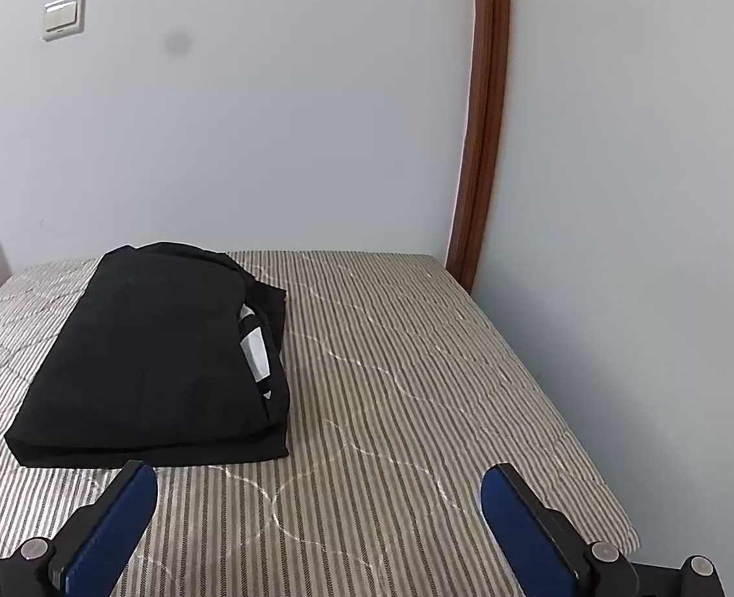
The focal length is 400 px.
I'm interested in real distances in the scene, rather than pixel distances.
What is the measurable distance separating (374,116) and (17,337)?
0.69m

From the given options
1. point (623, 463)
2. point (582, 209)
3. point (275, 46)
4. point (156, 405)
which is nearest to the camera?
point (156, 405)

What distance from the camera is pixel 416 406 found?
43.7cm

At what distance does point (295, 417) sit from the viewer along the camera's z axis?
0.40 m

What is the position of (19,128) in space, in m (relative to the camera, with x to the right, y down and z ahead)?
(-0.629, -0.354, 0.496)

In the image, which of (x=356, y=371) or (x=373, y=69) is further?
(x=373, y=69)

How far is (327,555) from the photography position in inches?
10.60

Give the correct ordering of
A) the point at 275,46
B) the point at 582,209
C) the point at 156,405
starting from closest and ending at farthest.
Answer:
1. the point at 156,405
2. the point at 582,209
3. the point at 275,46

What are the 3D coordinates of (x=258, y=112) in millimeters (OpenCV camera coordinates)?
(-176, -326, 630)

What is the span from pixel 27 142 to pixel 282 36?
509mm

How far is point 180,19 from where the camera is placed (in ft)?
1.67

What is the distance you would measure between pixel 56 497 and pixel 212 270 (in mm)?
346

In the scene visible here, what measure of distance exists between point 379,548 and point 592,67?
603 mm

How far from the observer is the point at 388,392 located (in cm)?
45.1

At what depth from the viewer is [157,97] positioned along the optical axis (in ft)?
1.86

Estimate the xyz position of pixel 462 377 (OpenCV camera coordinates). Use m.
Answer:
(0.121, 0.097, 0.492)

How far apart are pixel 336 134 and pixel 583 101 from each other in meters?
0.42

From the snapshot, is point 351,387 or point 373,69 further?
point 373,69

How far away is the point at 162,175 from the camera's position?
25.06 inches

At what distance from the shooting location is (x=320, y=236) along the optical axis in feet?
2.52

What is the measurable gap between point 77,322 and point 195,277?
16.4 cm

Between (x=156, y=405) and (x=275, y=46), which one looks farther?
(x=275, y=46)

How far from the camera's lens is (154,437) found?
29.2 centimetres
